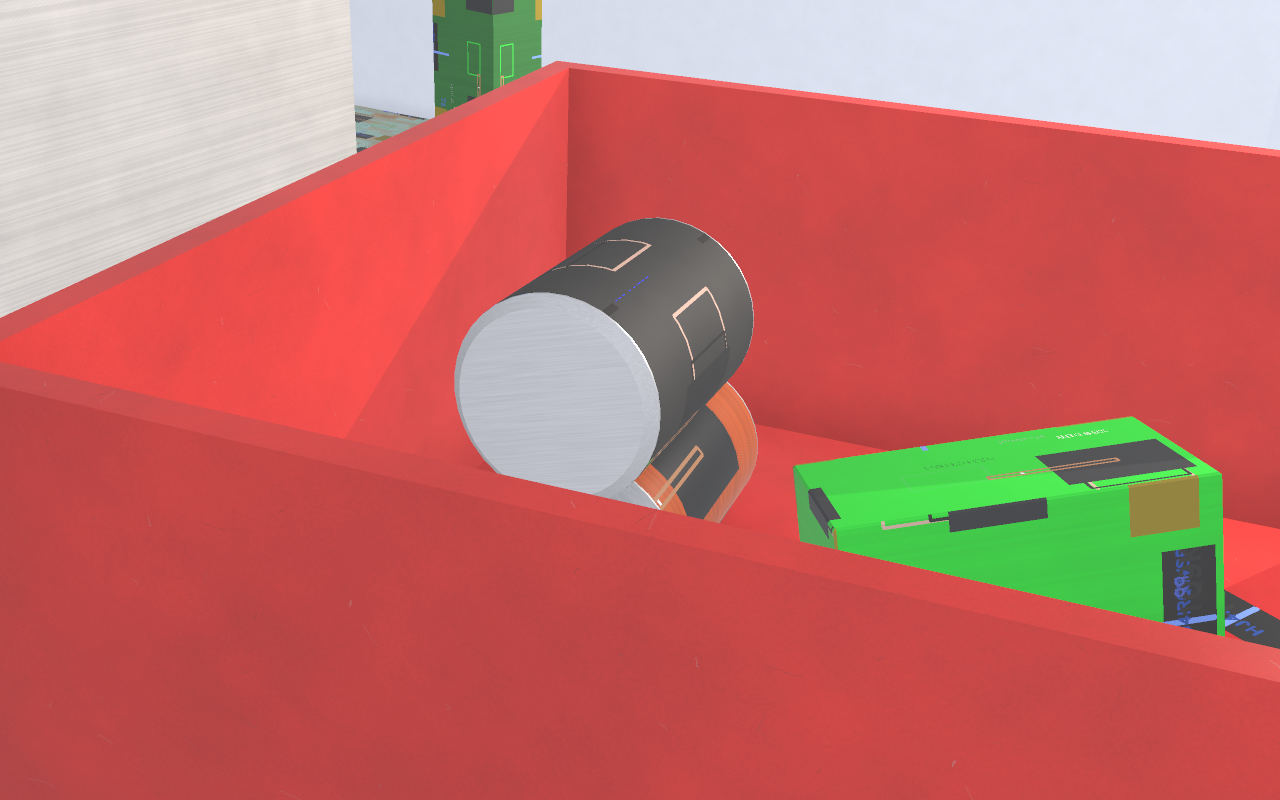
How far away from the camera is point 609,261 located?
49.4 centimetres

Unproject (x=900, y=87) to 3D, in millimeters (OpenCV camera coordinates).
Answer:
(730, -875, 4039)

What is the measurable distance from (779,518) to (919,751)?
13.65 inches

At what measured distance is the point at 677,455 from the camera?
21.68 inches

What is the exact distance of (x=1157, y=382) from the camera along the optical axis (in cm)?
64.3

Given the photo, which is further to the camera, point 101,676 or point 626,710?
point 101,676

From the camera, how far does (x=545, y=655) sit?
32.1cm

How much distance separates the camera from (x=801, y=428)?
2.353ft

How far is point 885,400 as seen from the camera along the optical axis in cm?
69.5

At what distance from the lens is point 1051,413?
0.667 m

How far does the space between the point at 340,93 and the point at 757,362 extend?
20.24 inches

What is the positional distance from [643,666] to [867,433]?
41.0 centimetres

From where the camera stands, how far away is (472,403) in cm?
48.1

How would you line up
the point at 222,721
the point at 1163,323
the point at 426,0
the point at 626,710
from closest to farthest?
the point at 626,710
the point at 222,721
the point at 1163,323
the point at 426,0

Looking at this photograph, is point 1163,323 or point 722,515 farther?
point 1163,323

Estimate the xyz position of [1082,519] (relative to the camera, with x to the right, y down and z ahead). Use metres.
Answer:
(0.148, 0.040, 0.482)

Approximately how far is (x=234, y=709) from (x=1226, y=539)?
0.454m

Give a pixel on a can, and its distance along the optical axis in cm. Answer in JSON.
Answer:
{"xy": [604, 357], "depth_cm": 45.7}
